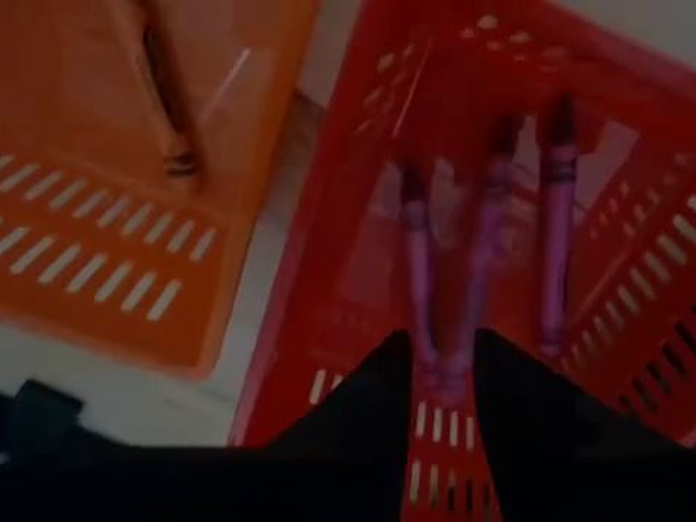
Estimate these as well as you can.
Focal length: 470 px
Should a helper move the orange tray at (77, 218) left or right, as seen here, to put it in line with the gripper?
right
Determine whether the red tray at (686, 261) lies to the left or right of the gripper fingers in image coordinates.
right
